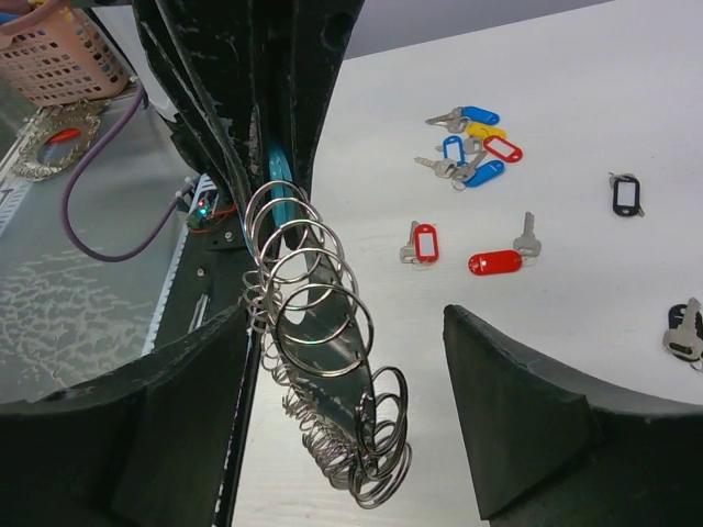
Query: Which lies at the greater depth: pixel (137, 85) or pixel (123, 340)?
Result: pixel (137, 85)
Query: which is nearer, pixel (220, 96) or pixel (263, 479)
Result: pixel (220, 96)
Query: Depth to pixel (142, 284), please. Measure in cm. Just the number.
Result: 51.3
